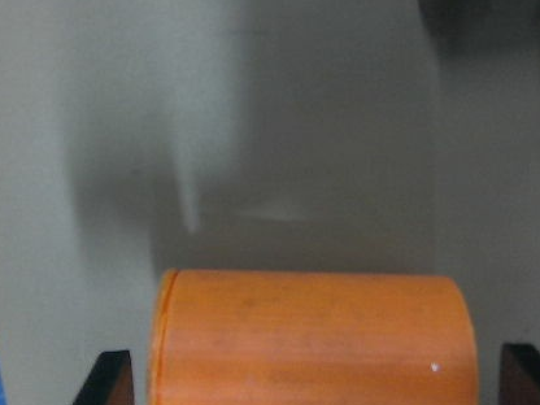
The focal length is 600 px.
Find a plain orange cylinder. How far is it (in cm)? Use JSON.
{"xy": [312, 351], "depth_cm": 14.7}
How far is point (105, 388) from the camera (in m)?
0.127
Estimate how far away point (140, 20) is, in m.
0.173
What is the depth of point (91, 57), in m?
0.175
